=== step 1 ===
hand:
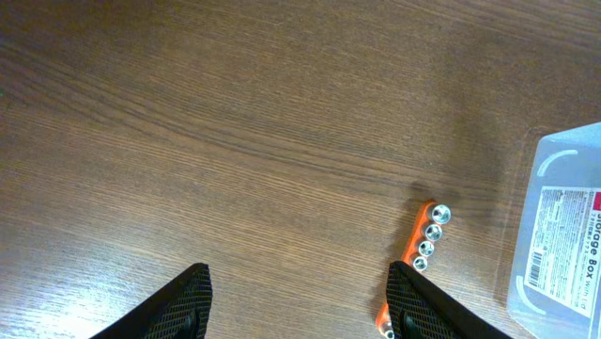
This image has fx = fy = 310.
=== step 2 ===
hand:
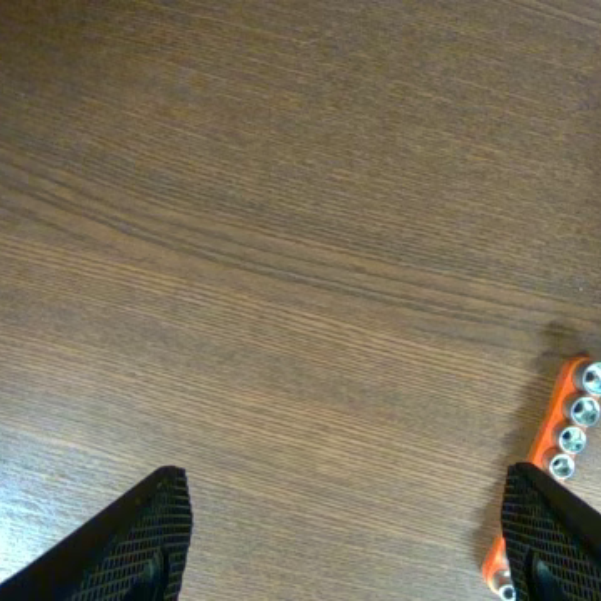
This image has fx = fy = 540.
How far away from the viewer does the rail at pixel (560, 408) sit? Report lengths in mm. Roughly 260mm
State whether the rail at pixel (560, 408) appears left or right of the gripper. Right
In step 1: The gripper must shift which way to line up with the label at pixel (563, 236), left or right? Right
